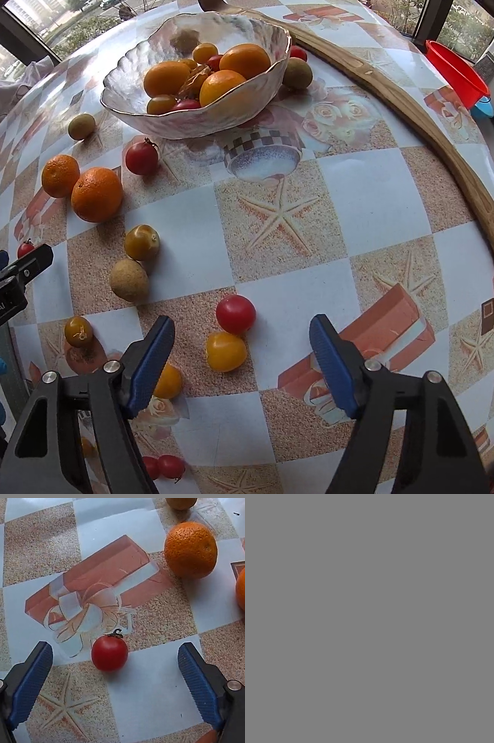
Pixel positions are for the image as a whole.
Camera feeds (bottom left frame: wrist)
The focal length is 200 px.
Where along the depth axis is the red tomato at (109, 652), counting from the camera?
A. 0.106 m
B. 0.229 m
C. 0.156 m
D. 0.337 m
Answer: A
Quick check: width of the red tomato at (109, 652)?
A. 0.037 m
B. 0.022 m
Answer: B
